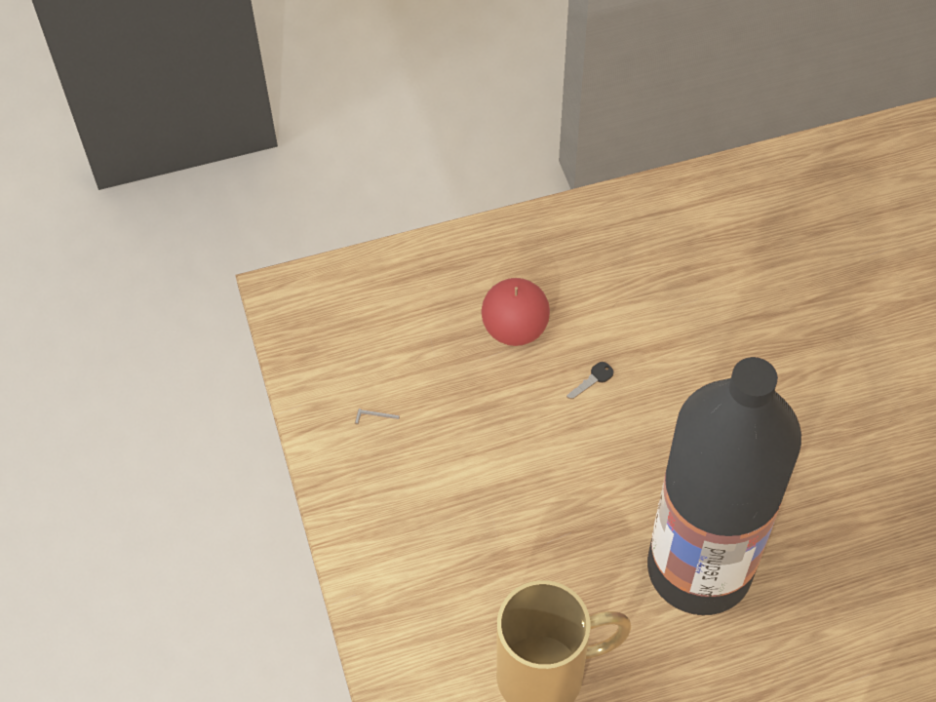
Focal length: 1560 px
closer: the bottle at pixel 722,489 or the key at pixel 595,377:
The bottle
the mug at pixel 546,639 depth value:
1.26 m
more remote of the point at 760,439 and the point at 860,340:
The point at 860,340
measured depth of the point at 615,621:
1.18 m
